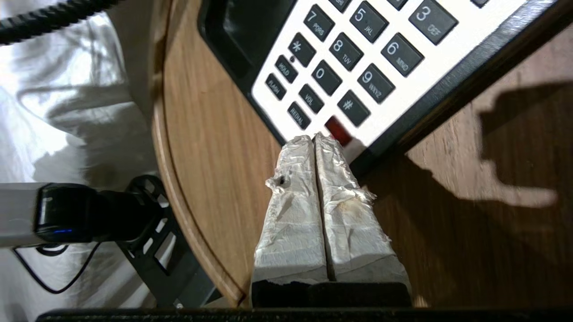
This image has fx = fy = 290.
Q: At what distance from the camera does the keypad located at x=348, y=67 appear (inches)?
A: 5.0 in
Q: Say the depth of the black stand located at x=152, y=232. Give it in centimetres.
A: 53.0 cm
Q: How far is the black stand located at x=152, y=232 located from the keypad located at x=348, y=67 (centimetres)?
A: 51.8 cm
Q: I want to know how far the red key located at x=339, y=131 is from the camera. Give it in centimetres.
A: 14.0 cm
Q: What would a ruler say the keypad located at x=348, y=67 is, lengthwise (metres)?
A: 0.015 m
